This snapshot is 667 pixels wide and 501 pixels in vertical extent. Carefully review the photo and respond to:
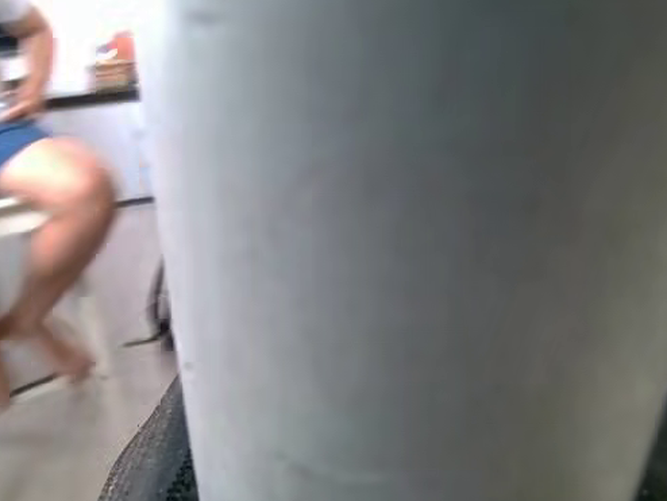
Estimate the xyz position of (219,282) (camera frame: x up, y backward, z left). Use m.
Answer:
(-0.003, -0.054, 0.011)

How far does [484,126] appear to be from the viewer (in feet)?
0.140

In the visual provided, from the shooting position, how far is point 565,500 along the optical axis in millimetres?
59

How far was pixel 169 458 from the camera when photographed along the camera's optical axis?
6.3cm

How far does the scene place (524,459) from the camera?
0.055m

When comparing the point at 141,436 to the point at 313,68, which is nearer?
the point at 313,68

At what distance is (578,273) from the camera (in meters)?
0.048

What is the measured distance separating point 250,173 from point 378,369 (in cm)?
2.1

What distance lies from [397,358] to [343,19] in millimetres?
29

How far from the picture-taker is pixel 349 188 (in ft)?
0.151

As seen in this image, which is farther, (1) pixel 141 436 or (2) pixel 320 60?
(1) pixel 141 436

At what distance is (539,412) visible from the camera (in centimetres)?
5.3

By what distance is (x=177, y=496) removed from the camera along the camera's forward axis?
61 mm

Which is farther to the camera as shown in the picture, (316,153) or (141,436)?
(141,436)

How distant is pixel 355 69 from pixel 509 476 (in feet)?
0.139

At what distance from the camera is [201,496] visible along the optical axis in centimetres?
6.3

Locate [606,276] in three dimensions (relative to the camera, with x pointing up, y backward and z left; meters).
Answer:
(-0.002, -0.049, -0.024)

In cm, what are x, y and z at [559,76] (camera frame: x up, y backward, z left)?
(1.3, -4.2, -1.7)

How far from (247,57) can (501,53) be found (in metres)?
0.020

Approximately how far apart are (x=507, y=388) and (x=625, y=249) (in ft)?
0.053
